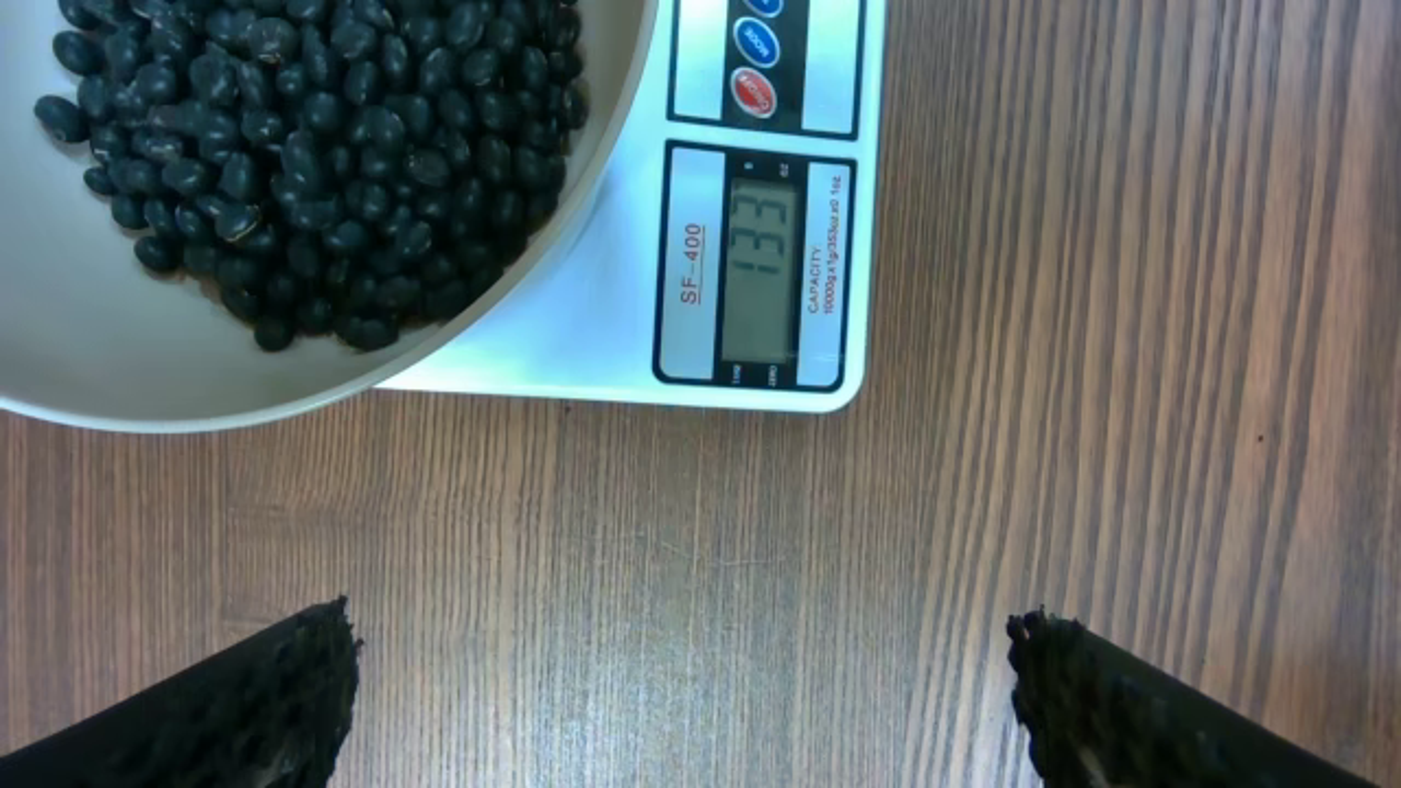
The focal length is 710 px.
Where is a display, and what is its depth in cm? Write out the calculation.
Location: (756, 342)
Edge pixels: (756, 363), (763, 181)
Span in pixels = sqrt((763 - 756)^2 + (363 - 181)^2) = 182 px
True span: about 5.1 cm
Distance = focal length * true span / span in pixels = 710 * 5.1 / 182 = 19.9 cm
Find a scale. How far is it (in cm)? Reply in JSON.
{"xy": [697, 309], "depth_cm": 19.9}
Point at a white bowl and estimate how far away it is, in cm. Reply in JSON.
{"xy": [128, 357], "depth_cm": 14.6}
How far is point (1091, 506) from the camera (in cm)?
22.5
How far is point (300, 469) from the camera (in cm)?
21.7
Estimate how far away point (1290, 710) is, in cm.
23.0
